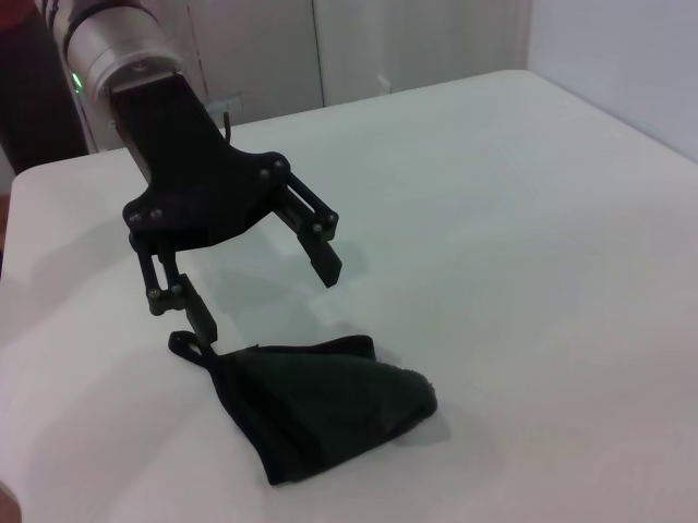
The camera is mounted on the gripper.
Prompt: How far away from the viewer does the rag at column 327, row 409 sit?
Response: Looks like 364 millimetres.

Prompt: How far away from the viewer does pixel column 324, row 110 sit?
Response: Looks like 736 millimetres.

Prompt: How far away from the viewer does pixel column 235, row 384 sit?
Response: Looks like 397 millimetres.

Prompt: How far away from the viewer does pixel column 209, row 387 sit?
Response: Looks like 411 millimetres.

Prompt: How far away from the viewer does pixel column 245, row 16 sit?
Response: Looks like 1925 millimetres.

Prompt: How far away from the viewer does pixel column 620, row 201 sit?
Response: Looks like 556 millimetres.

